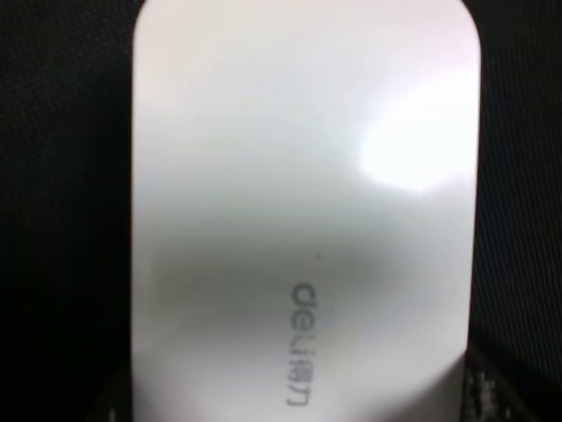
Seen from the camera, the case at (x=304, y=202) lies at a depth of 9 cm.
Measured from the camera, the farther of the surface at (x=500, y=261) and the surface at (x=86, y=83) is the surface at (x=500, y=261).
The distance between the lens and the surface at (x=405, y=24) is 9 cm.
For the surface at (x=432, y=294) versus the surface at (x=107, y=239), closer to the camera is the surface at (x=432, y=294).
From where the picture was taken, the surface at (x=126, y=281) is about 16 cm away.
